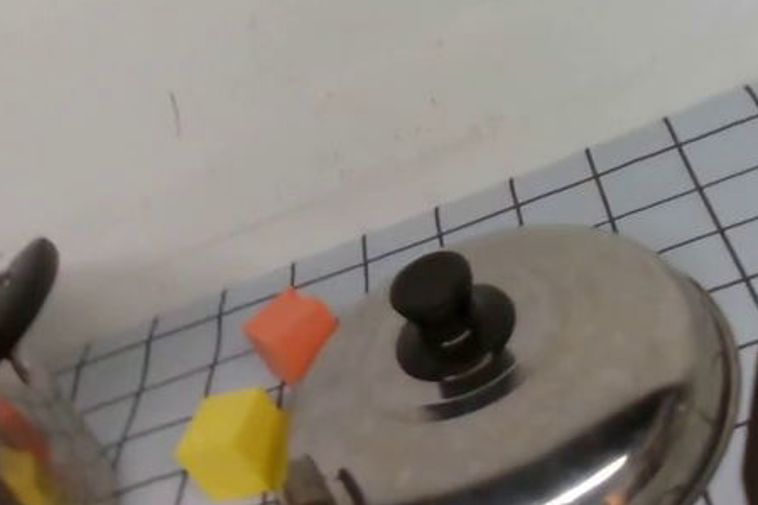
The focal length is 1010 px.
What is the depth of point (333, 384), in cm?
46.6
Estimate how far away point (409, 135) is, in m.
0.602
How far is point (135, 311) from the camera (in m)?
0.658
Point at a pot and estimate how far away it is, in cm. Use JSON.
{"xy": [536, 372], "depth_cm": 41.4}
